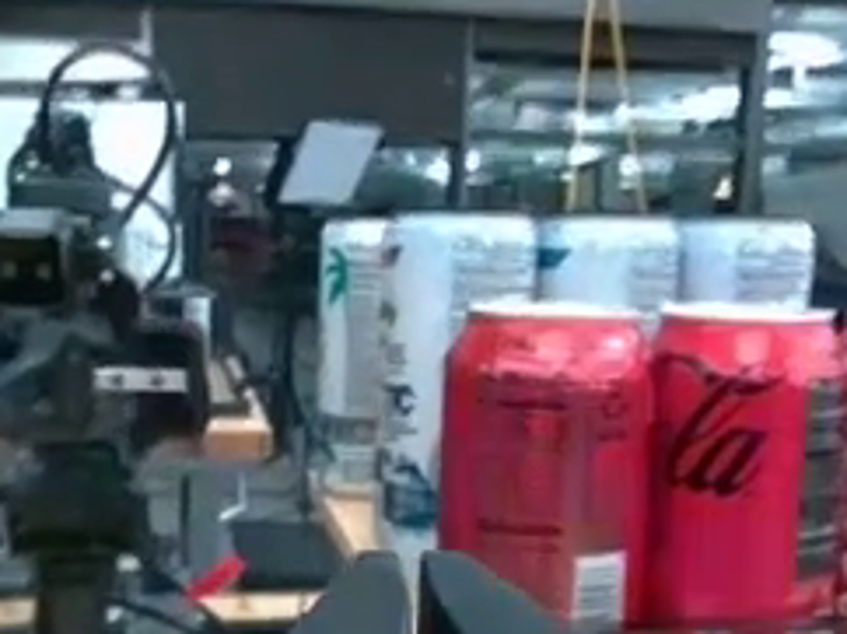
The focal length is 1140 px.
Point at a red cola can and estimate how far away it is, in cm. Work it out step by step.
Position in the image: (544, 509)
Edge pixels: (441, 465), (641, 473)
Apparent span = √((641 − 441)² + (473 − 465)²) = 200 px
Real span ≈ 6.4 cm
Distance from the camera = focal length × real span / apparent span = 1140 × 6.4 / 200 = 36.5 cm
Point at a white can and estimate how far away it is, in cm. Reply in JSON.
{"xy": [456, 253], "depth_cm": 50.8}
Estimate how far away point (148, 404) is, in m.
0.620
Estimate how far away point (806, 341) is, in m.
0.379
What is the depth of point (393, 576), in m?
0.100
